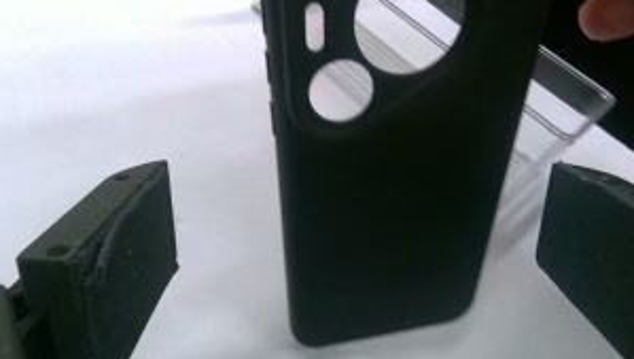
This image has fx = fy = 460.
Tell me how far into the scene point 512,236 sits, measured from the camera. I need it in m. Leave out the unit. 0.291
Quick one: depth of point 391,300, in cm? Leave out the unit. 17.0
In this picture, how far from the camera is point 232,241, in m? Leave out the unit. 0.219
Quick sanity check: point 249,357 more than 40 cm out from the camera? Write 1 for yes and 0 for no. 0
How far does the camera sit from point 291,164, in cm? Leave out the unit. 13.1
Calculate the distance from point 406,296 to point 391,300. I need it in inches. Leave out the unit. 0.2
